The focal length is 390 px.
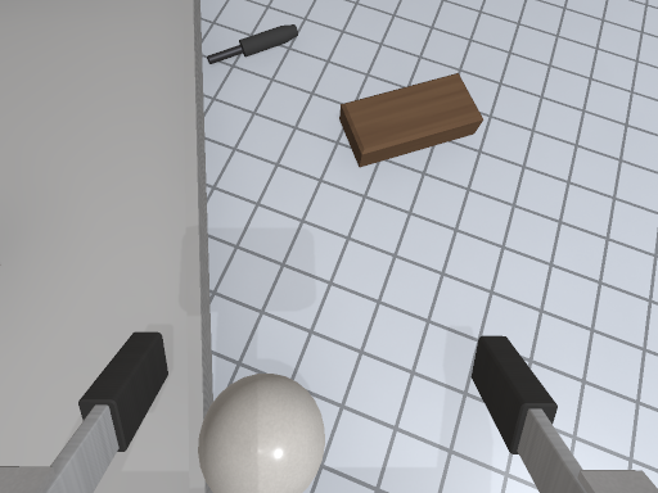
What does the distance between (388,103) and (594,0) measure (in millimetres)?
149

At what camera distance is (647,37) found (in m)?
0.211

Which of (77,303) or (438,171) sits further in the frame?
(438,171)

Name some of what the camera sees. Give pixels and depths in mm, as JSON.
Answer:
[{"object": "ball", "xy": [261, 437], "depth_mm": 108}, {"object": "plug", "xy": [257, 43], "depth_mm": 192}, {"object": "block", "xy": [409, 120], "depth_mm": 172}]

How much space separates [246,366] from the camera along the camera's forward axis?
0.151m

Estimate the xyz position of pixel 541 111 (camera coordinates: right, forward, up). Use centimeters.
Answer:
(10.5, 19.3, 6.7)

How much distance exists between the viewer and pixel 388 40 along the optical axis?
0.204 m

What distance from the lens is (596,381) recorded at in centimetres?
15.4

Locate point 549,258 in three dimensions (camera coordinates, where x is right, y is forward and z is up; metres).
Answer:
(0.096, 0.169, -0.005)

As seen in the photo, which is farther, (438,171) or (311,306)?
(438,171)

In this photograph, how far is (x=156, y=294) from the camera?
6.12 inches

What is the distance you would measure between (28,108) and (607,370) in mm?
275

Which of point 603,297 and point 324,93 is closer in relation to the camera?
point 603,297

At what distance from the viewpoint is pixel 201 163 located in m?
0.169

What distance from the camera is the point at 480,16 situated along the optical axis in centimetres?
21.1

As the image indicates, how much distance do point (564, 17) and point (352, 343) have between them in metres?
0.211

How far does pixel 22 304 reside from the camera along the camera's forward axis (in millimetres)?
152

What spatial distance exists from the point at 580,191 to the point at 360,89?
0.375ft
